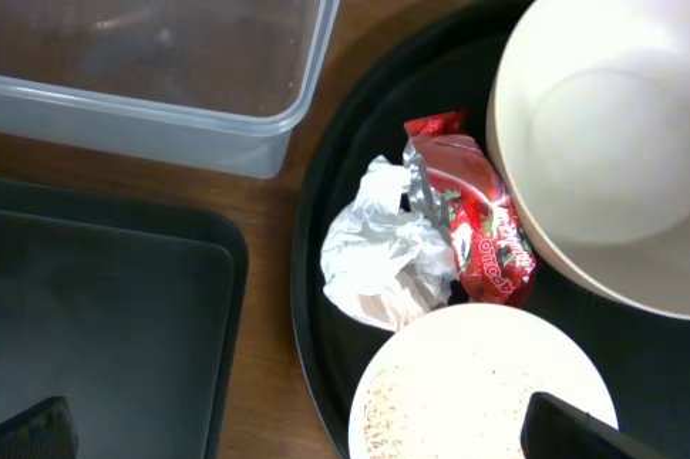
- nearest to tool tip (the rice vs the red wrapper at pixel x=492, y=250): The rice.
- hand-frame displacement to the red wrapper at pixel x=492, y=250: 3.9 inches to the right, 1.2 inches down and 5.7 inches forward.
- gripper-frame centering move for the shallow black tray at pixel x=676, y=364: 8.7 inches to the right and 4.1 inches down.
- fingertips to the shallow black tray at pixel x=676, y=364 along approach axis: 5.7 inches.
